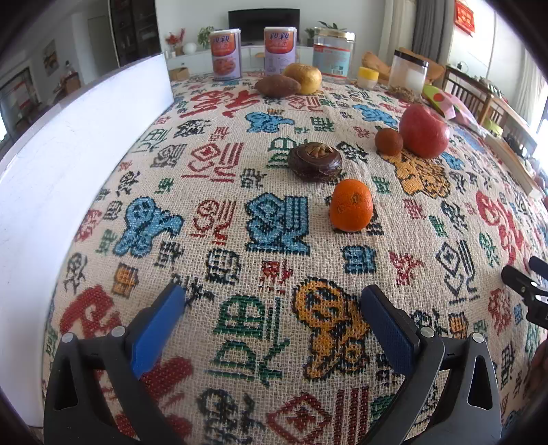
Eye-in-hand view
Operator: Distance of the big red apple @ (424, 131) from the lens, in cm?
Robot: That's 16.4cm.
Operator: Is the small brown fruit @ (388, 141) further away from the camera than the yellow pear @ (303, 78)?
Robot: no
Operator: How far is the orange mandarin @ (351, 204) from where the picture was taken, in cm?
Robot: It's about 11.6cm away.
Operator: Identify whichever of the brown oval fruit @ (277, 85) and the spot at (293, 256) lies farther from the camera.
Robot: The brown oval fruit @ (277, 85) is deeper.
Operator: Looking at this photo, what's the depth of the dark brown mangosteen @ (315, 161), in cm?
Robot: Around 14.7cm.
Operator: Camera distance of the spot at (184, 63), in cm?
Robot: The camera is 193.0cm from the spot at (184, 63).
